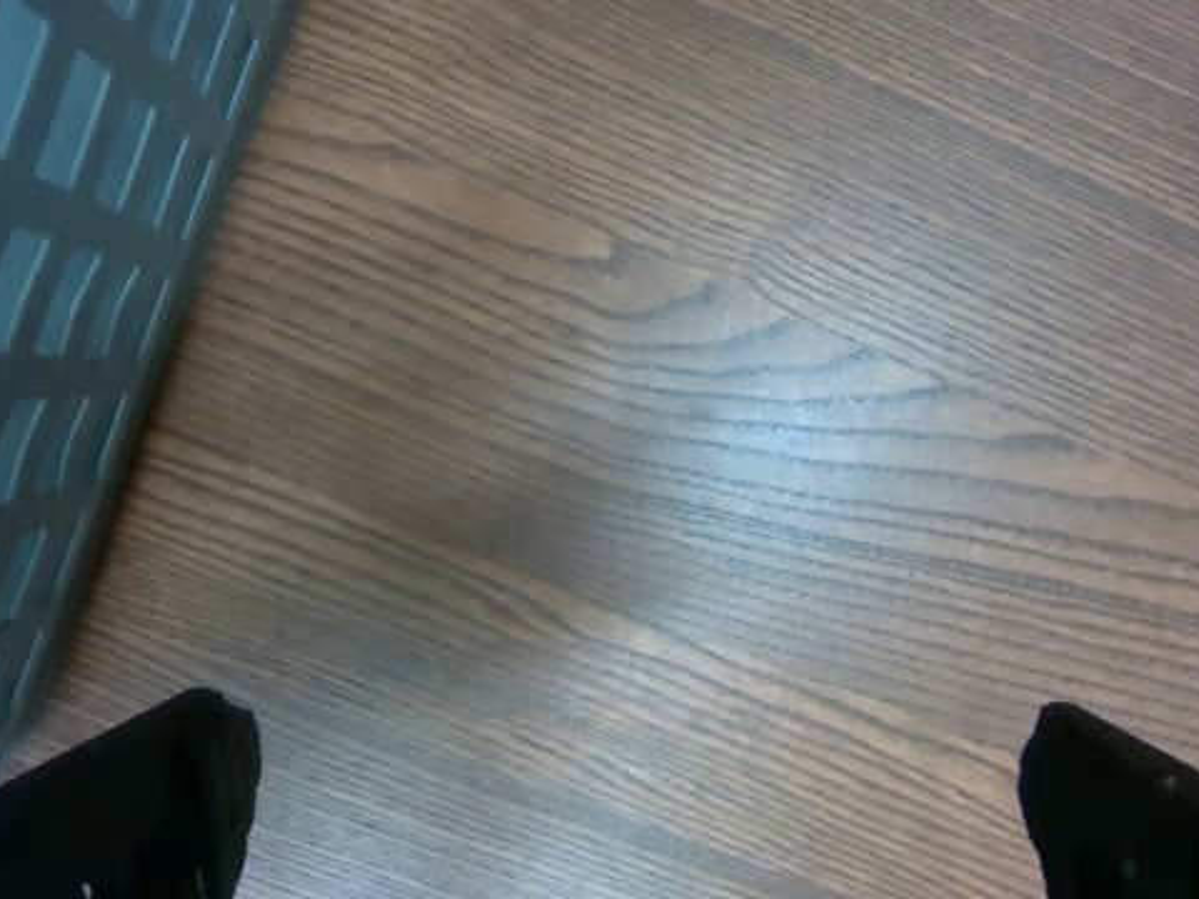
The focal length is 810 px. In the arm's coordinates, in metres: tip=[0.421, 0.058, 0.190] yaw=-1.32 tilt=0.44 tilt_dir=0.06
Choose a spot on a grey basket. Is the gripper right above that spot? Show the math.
Grey basket: pixel (43, 116)
Spot straight below the gripper: (579, 530)
Error right in the image ≈ -0.105 m
Error up in the image ≈ 0.093 m
Image right, in the arm's axes = (cos(yaw), sin(yaw)) = (cos(-1.32), sin(-1.32)) = (0.248, -0.969)
Image up, in the arm's axes = (-sin(yaw), cos(yaw)) = (0.969, 0.248)
Move = error right × image right + error up × image up = -0.105 × (0.248, -0.969) + 0.093 × (0.969, 0.248) = (0.064, 0.125) m
Target = tip + move = (0.421, 0.058) + (0.064, 0.125) = (0.485, 0.183) m
Length of the move = √(0.064² + 0.125²) = 0.140 m
Lined up (within 0.02 m)? 0.140 ≥ 0.02, so no
